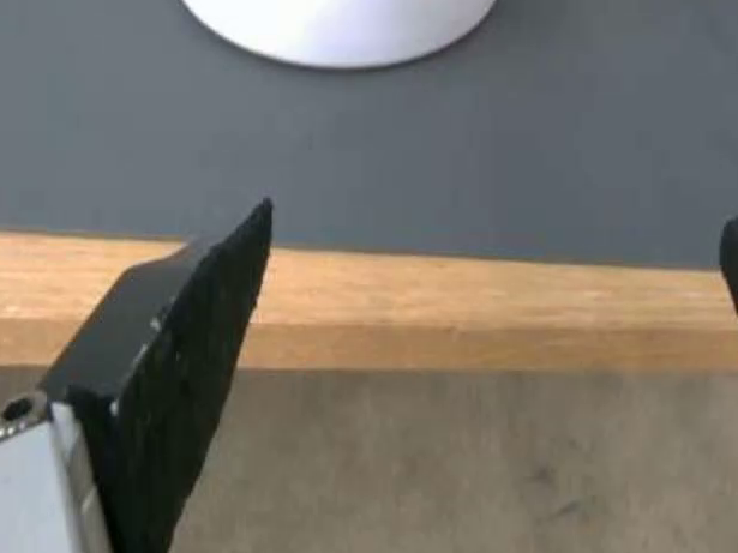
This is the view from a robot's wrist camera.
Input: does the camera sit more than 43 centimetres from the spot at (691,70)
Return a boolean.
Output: False
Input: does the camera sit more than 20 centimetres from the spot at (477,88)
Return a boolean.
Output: True
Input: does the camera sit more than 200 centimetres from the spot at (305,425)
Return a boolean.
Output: False
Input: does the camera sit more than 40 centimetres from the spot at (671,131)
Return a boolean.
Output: False
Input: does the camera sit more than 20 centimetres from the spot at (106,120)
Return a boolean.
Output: True
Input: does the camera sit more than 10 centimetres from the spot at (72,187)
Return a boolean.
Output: True
